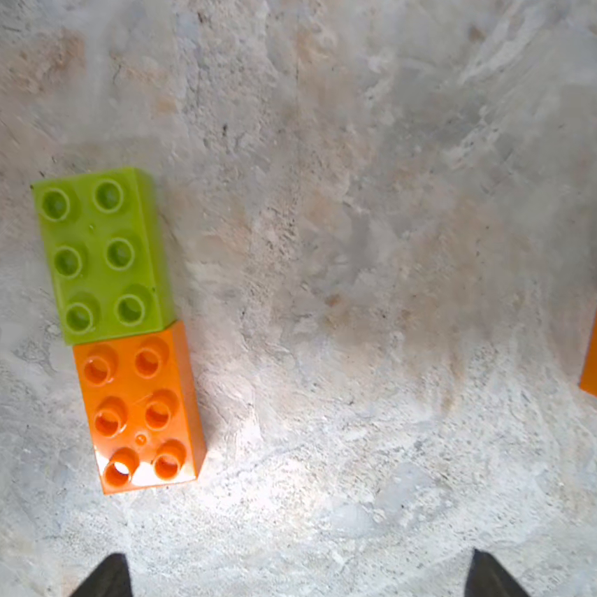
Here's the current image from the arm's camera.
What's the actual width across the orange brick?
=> 3.3 cm
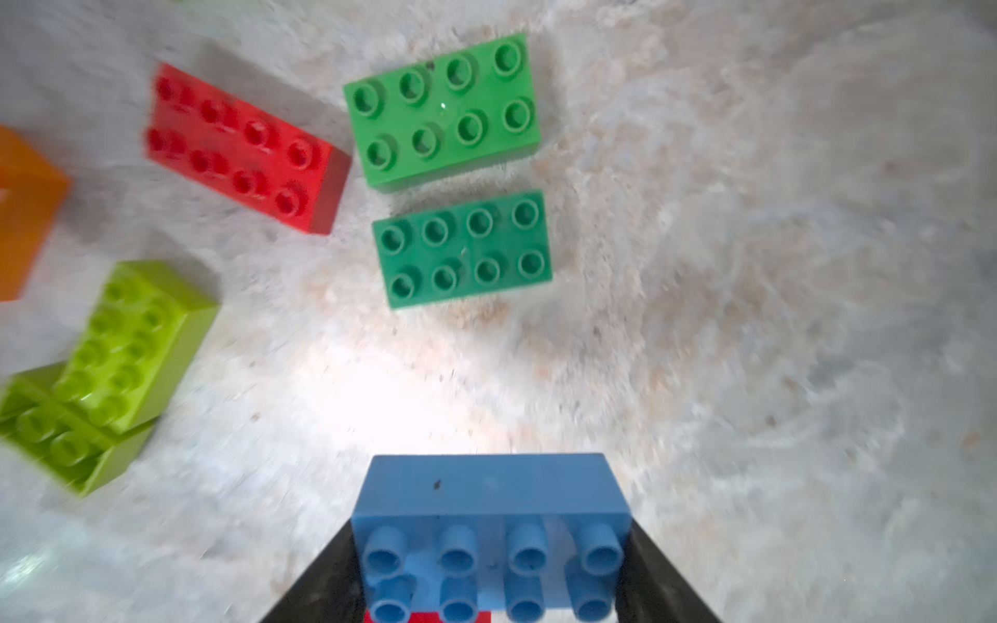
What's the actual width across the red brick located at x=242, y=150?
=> 3.6 cm
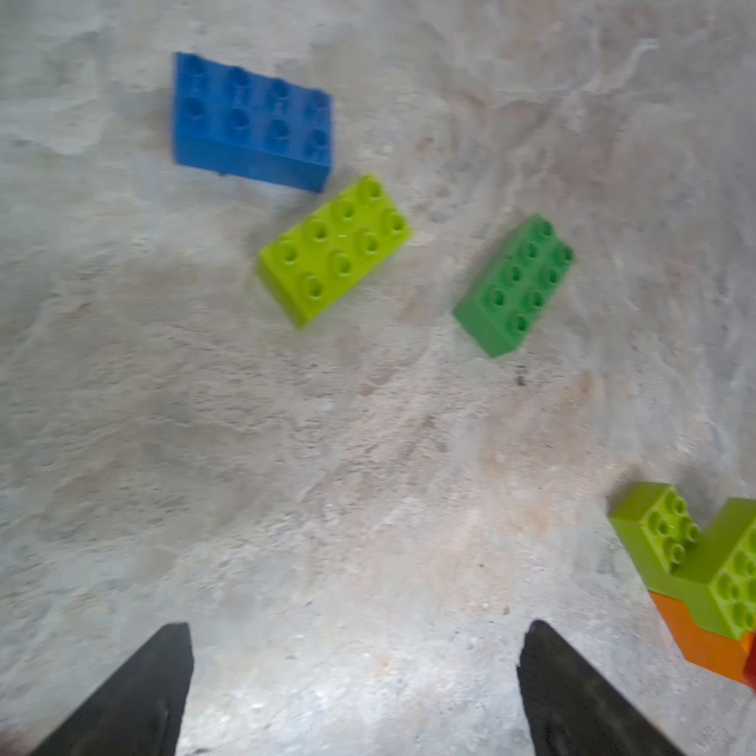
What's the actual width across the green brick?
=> 3.4 cm
